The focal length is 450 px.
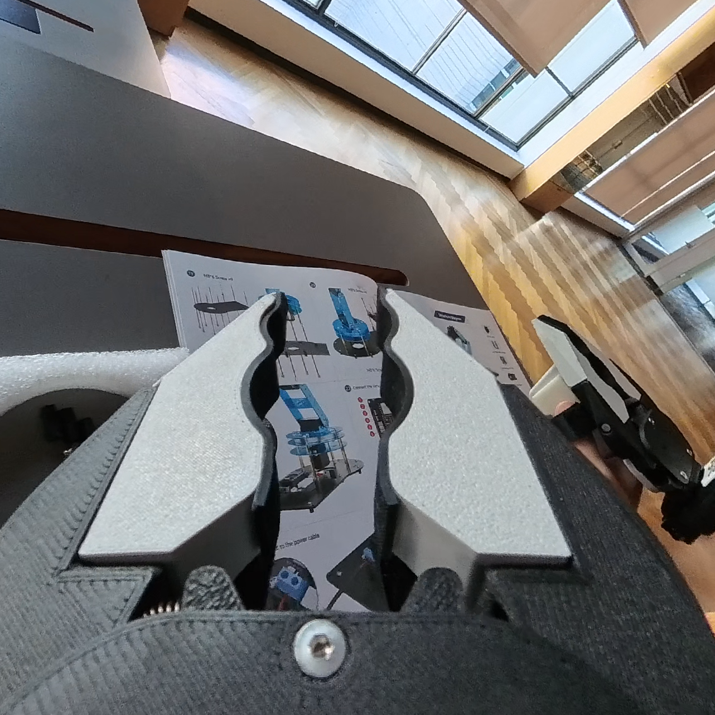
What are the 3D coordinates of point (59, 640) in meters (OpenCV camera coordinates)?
(-0.036, 0.034, 0.055)

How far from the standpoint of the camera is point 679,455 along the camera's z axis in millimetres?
356

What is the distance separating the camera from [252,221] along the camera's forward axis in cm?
35.4

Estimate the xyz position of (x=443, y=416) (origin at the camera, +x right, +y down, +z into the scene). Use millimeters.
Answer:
(16, 11, 88)

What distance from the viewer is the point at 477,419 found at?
0.088 metres

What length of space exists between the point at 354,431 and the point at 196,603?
0.802 ft

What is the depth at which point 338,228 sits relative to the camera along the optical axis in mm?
436

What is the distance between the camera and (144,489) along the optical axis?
0.237ft

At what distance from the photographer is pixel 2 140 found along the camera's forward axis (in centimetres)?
24.2

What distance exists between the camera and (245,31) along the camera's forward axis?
2881 millimetres

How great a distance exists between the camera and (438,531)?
6.8 cm

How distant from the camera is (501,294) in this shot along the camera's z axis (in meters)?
3.765

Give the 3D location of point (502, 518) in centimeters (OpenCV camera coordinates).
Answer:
(2.2, 2.4, 7.0)
